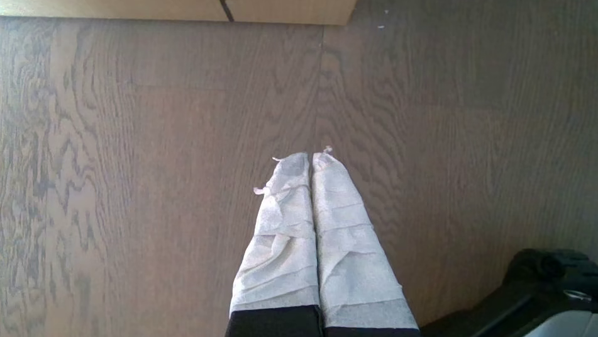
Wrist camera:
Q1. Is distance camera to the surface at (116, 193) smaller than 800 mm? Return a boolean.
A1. true

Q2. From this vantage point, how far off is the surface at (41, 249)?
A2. 581 mm

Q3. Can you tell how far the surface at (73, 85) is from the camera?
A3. 571 mm

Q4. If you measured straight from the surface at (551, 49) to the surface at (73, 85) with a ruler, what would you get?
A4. 676 mm

